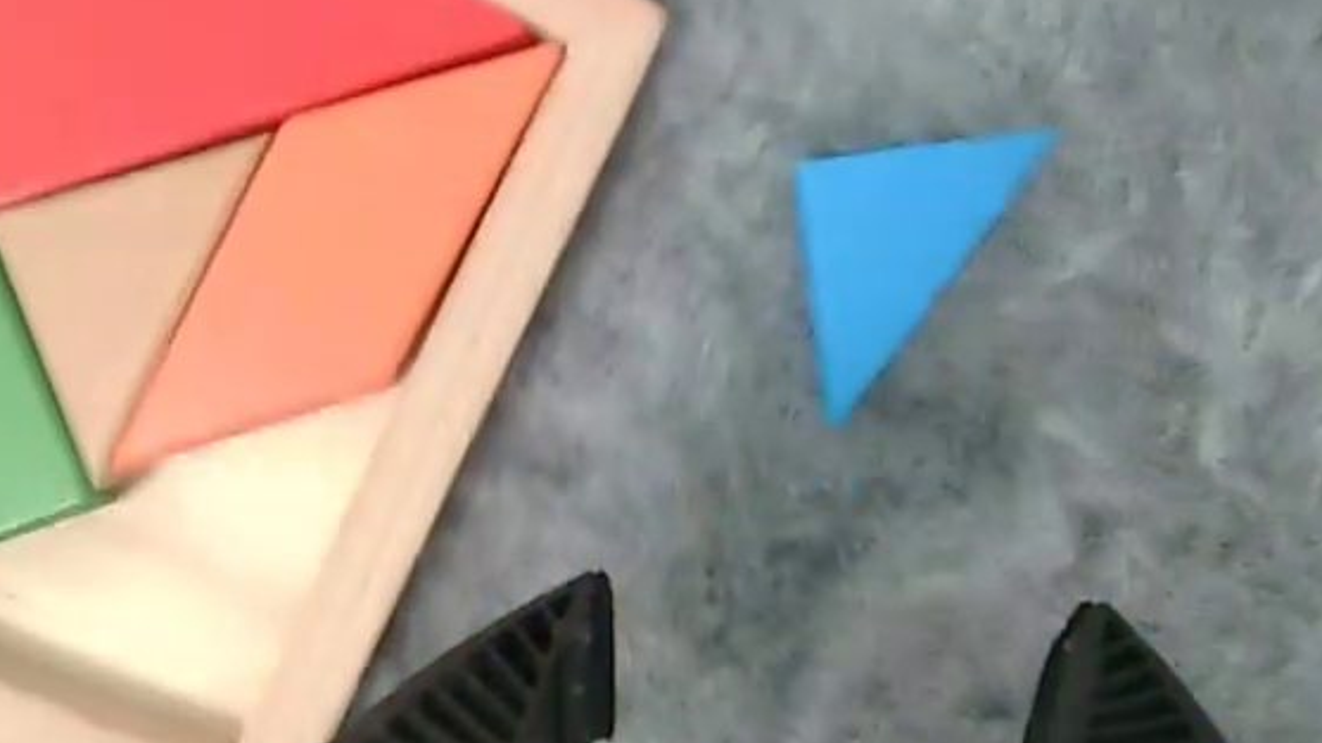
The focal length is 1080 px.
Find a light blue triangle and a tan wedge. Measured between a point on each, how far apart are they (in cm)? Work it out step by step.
Light blue triangle: at (900, 252), depth ≈ 14.3 cm
Tan wedge: at (105, 274), depth ≈ 13.3 cm
Gap across the image ≈ 10.0 cm
Depth gap = 14.3 − 13.3 = 1.0 cm
Distance = √(gap across the image² + depth gap²) = √(10.0² + 1.0²) = 10.0 cm
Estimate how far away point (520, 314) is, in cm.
13.8
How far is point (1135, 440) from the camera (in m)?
0.153
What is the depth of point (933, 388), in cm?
15.1
